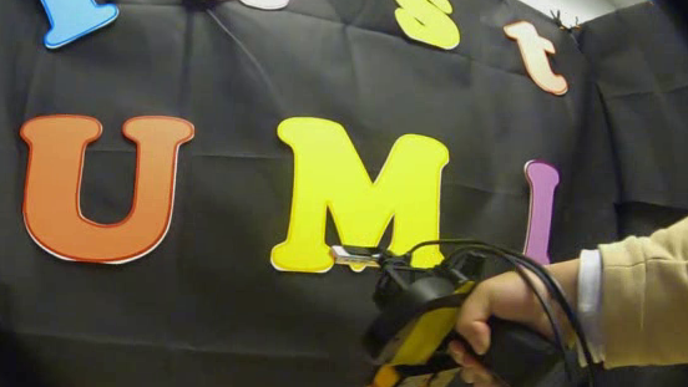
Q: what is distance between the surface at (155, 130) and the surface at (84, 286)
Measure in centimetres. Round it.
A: 33 centimetres
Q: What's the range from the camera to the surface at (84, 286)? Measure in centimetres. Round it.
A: 53 centimetres
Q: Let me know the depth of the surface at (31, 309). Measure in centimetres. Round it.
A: 49 centimetres
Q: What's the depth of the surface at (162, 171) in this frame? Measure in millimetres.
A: 612 millimetres
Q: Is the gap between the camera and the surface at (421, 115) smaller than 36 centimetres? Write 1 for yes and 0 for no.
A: 0
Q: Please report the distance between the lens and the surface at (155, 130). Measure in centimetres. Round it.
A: 62 centimetres
